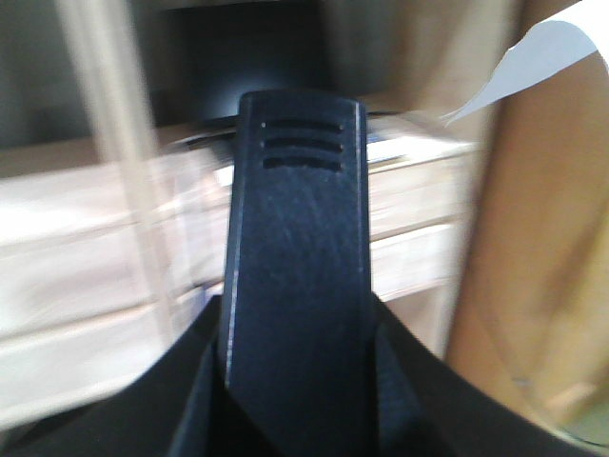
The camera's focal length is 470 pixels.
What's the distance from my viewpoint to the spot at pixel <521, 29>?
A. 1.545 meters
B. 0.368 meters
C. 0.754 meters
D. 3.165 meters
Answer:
C.
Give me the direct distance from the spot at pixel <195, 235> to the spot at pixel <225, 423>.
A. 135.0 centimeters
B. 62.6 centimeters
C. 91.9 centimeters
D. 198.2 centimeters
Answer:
B.
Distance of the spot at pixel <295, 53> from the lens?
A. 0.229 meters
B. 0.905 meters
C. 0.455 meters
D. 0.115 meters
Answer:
B.
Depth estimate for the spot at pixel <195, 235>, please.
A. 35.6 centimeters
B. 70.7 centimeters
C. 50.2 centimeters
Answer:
B.
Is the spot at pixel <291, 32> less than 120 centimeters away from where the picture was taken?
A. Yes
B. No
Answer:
A.
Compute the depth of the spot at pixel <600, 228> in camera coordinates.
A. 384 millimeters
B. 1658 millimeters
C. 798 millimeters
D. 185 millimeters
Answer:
C.
